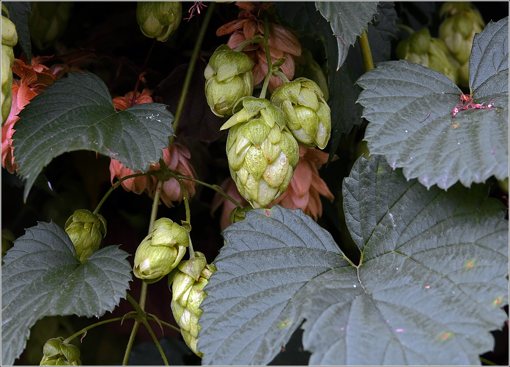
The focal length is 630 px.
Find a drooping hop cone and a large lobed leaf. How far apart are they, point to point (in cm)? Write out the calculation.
Drooping hop cone: at (261, 151), depth ≈ 23.4 cm
Large lobed leaf: at (88, 127), depth ≈ 23.9 cm
Difference in the image plane ≈ 6.6 cm
Depth difference = 23.9 − 23.4 = 0.5 cm
Straight-line distance = √(difference in the image plane² + depth difference²) = √(6.6² + 0.5²) = 6.6 cm
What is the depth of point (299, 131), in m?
0.248
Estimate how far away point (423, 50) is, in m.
0.349
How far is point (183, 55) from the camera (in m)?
0.353
